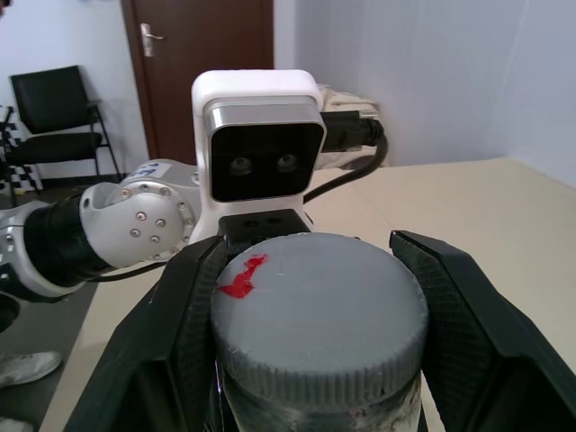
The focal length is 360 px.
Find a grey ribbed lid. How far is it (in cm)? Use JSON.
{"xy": [320, 314], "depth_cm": 7.1}
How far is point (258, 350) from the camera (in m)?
0.07
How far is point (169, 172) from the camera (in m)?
0.21
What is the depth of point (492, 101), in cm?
84.4
